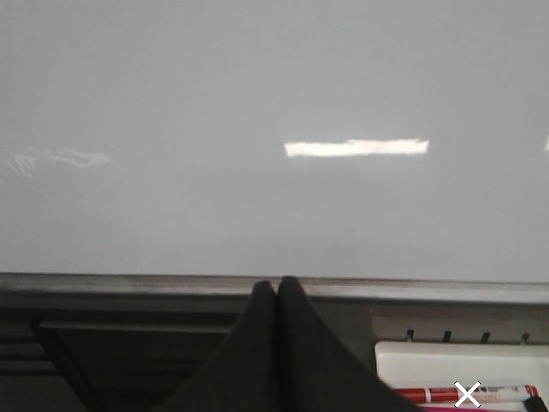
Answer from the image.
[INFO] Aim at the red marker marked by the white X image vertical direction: Down
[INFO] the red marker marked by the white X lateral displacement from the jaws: 200 millimetres right
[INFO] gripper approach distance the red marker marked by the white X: 239 millimetres
